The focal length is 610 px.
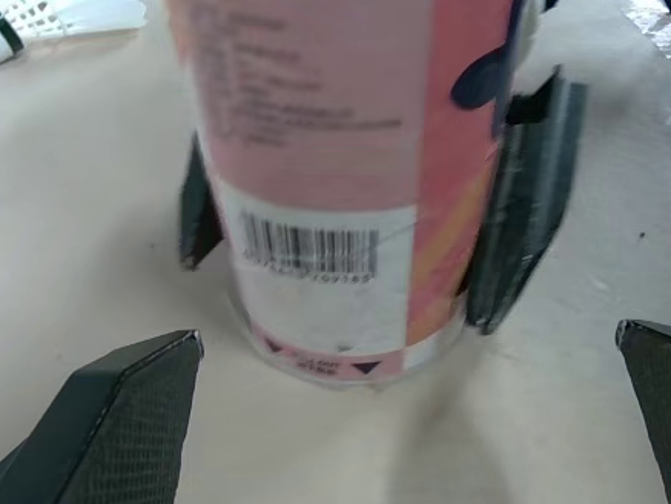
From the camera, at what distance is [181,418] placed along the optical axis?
9.2 cm

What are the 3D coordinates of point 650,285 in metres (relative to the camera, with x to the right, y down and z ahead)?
(0.085, 0.009, 0.157)

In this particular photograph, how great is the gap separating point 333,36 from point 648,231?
0.449 ft

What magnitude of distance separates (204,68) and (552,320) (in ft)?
0.340

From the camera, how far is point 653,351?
0.285ft

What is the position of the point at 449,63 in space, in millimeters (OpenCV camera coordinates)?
(16, -26, 84)

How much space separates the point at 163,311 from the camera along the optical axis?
15.8 cm

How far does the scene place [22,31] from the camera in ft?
0.879

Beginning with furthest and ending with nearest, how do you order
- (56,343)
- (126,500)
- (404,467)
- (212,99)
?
(56,343) > (404,467) > (212,99) > (126,500)

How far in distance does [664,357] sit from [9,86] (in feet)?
0.902

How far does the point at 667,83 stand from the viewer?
0.827 feet

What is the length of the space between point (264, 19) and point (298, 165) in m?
0.022

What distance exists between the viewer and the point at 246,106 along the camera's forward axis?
9.0 centimetres

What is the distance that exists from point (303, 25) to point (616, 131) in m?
0.181

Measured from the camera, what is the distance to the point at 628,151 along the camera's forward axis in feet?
0.691

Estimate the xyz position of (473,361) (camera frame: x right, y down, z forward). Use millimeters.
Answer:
(33, 26, 140)

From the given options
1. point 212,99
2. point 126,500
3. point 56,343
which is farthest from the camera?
point 56,343

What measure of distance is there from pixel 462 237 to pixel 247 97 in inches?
1.99

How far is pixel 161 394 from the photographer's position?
0.277ft

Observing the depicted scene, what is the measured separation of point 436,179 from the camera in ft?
0.326

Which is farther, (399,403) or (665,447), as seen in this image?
(399,403)

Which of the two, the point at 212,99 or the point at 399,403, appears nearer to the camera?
the point at 212,99
